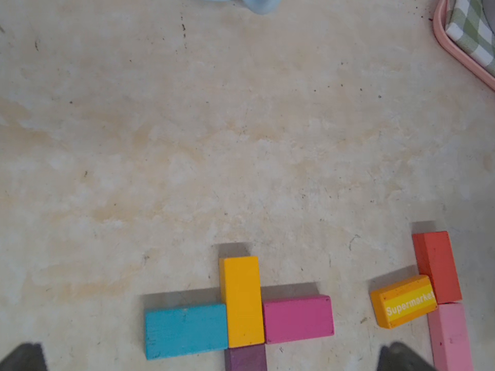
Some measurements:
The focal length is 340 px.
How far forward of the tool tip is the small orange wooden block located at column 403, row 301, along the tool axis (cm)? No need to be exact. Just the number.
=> 15
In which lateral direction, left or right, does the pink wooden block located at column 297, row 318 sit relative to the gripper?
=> right
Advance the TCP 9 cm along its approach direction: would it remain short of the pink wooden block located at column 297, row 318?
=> yep
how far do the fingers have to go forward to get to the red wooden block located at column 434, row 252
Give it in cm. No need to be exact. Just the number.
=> 18
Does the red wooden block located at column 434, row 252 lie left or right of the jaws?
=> right
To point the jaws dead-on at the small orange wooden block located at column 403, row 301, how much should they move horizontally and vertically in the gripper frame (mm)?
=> right by 176 and down by 152
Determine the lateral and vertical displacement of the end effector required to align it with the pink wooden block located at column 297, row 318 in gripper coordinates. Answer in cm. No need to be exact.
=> right by 8 and down by 14
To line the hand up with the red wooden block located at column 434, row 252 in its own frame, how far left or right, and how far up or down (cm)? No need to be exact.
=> right by 22 and down by 13
